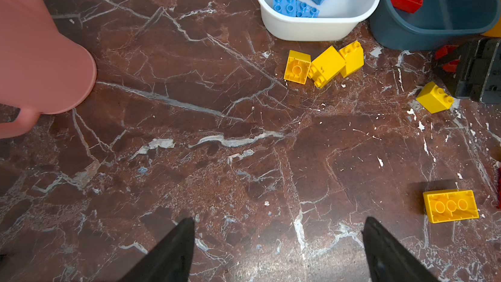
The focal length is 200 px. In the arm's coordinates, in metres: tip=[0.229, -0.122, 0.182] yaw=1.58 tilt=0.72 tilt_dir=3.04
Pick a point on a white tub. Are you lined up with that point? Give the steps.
White tub: at (350, 4)
Going straight down, the gripper lands at: (265, 191)
Offset right in the image ≈ 0.130 m
Offset up in the image ≈ 0.258 m
Image right, in the arm's axes = (cos(yaw), sin(yaw)) = (cos(1.58), sin(1.58)) = (-0.009, 1.000)
Image up, in the arm's axes = (-sin(yaw), cos(yaw)) = (-1.000, -0.009)
Move = offset right * image right + offset up * image up = 0.130 * (-0.009, 1.000) + 0.258 * (-1.000, -0.009) = (-0.259, 0.128) m
New position = tip + move = (0.229, -0.122) + (-0.259, 0.128) = (-0.030, 0.006) m
Length of the move = sqrt((-0.259)^2 + 0.128^2) = 0.289 m
Lined up (within 0.02 m)? 0.289 >= 0.02, so no
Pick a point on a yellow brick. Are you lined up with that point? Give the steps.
Yellow brick: at (451, 205)
Going straight down, the gripper lands at: (265, 191)
Offset right in the image ≈ 0.239 m
Offset up in the image ≈ -0.018 m
Image right, in the arm's axes = (cos(yaw), sin(yaw)) = (cos(1.58), sin(1.58)) = (-0.009, 1.000)
Image up, in the arm's axes = (-sin(yaw), cos(yaw)) = (-1.000, -0.009)
Move = offset right * image right + offset up * image up = 0.239 * (-0.009, 1.000) + (-0.018) * (-1.000, -0.009) = (0.016, 0.239) m
New position = tip + move = (0.229, -0.122) + (0.016, 0.239) = (0.245, 0.117) m
Length of the move = sqrt(0.016^2 + 0.239^2) = 0.240 m
Lined up (within 0.02 m)? 0.240 >= 0.02, so no
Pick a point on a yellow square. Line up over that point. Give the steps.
Yellow square: at (298, 64)
Going straight down, the gripper lands at: (265, 191)
Offset right in the image ≈ 0.043 m
Offset up in the image ≈ 0.155 m
Image right, in the arm's axes = (cos(yaw), sin(yaw)) = (cos(1.58), sin(1.58)) = (-0.009, 1.000)
Image up, in the arm's axes = (-sin(yaw), cos(yaw)) = (-1.000, -0.009)
Move = offset right * image right + offset up * image up = 0.043 * (-0.009, 1.000) + 0.155 * (-1.000, -0.009) = (-0.155, 0.042) m
New position = tip + move = (0.229, -0.122) + (-0.155, 0.042) = (0.074, -0.080) m
Length of the move = sqrt((-0.155)^2 + 0.042^2) = 0.161 m
Lined up before moving (within 0.02 m)? 0.161 >= 0.02, so no
